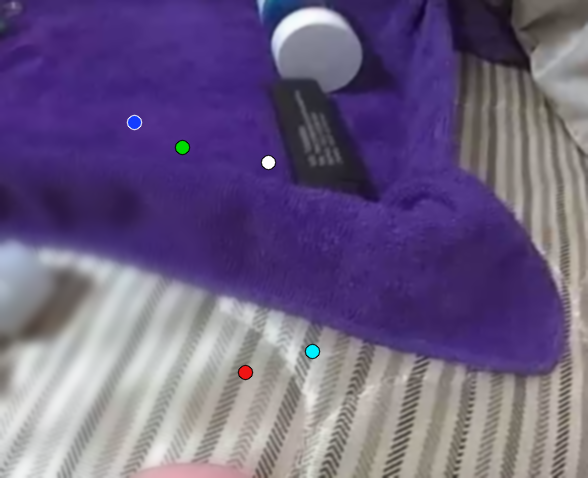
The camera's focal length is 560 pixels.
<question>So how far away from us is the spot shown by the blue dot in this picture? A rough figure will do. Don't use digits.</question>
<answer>Two hundred sixteen millimetres</answer>
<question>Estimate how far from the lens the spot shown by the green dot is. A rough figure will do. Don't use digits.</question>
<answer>Two hundred five millimetres</answer>
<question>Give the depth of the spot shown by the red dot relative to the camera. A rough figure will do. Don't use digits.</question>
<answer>One hundred forty-six millimetres</answer>
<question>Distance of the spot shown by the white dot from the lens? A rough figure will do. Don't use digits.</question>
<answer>Two hundred two millimetres</answer>
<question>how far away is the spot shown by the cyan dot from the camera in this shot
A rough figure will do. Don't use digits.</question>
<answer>One hundred fifty-two millimetres</answer>
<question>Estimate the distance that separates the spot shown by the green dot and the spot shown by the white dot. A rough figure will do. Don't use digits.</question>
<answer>Thirty-three millimetres</answer>
